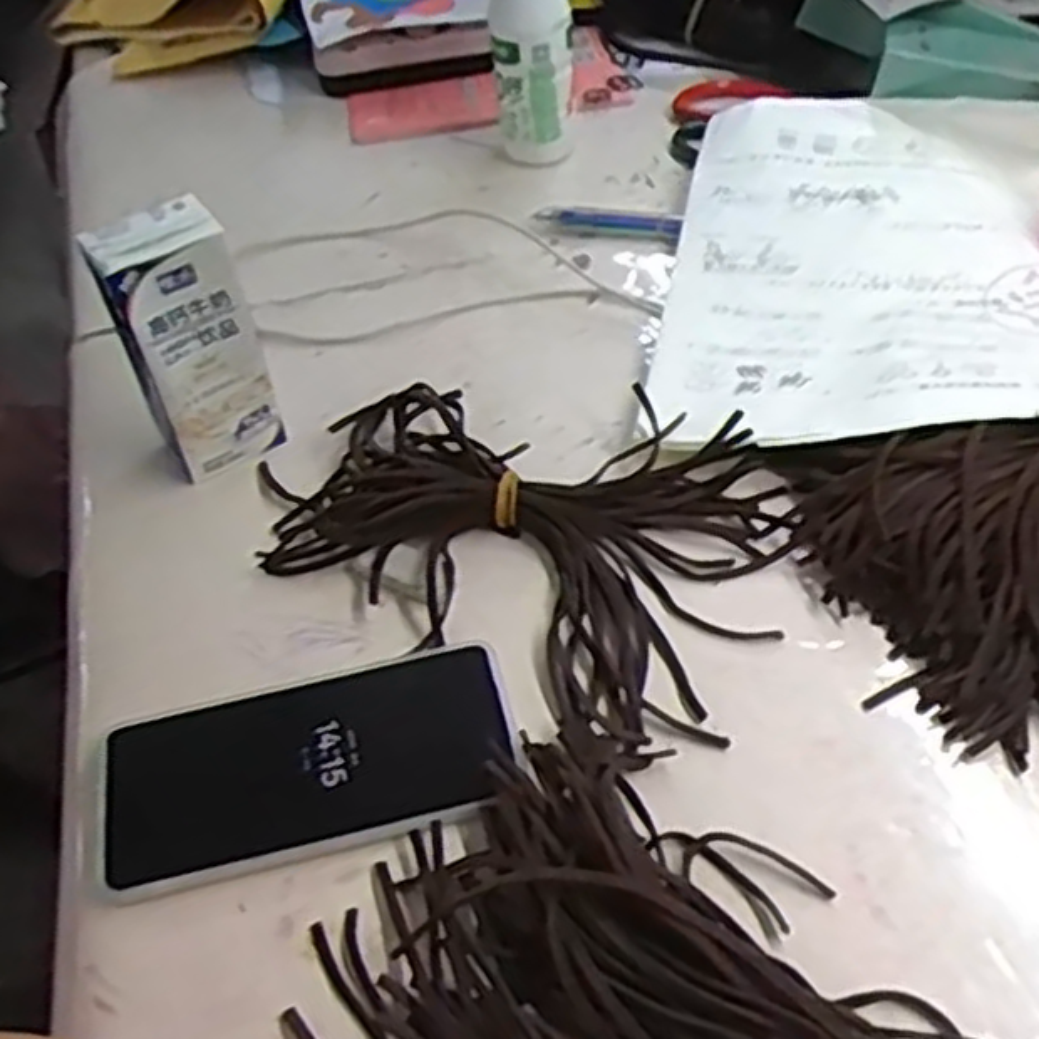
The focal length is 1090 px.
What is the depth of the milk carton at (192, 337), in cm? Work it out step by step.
Opposite edges: (138, 211), (247, 458)
True size across the line of sight: about 13.0 cm
Size in pixels = sqrt((247 - 138)^2 + (458 - 211)^2) = 270 px
Distance = focal length * true size / size in pixels = 1090 * 13.0 / 270 = 52.5 cm
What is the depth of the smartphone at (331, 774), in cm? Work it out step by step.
Opposite edges: (102, 819), (508, 718)
True size across the line of sight: about 16.8 cm
Size in pixels = sqrt((508 - 102)^2 + (819 - 718)^2) = 418 px
Distance = focal length * true size / size in pixels = 1090 * 16.8 / 418 = 43.8 cm
